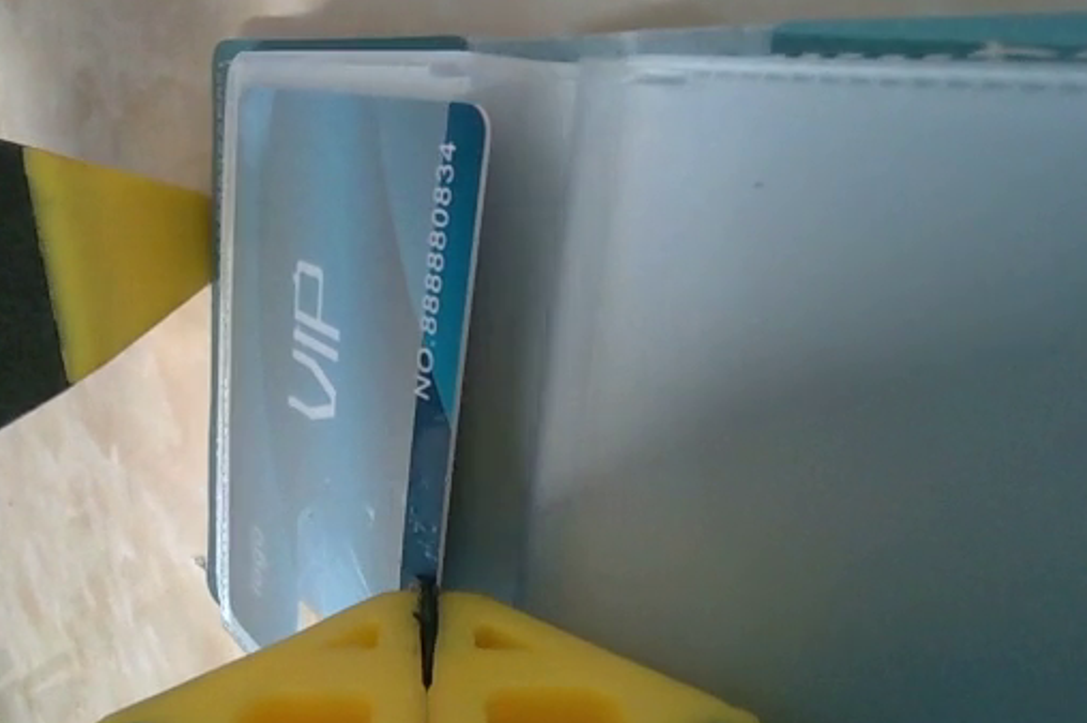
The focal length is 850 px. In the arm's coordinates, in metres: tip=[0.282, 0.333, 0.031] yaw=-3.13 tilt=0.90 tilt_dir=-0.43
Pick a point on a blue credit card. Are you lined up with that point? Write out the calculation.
Blue credit card: pixel (351, 193)
Spot straight below the gripper: (479, 616)
Offset right in the image ≈ -0.015 m
Offset up in the image ≈ 0.049 m
Image right, in the arm's axes = (cos(yaw), sin(yaw)) = (cos(-3.13), sin(-3.13)) = (-1.000, -0.012)
Image up, in the arm's axes = (-sin(yaw), cos(yaw)) = (0.012, -1.000)
Move = offset right × image right + offset up × image up = -0.015 × (-1.000, -0.012) + 0.049 × (0.012, -1.000) = (0.016, -0.049) m
Target = tip + move = (0.282, 0.333) + (0.016, -0.049) = (0.298, 0.284) m
Distance to move = √(0.016² + (-0.049)²) = 0.052 m
Lined up (within 0.02 m)? 0.052 ≥ 0.02, so no
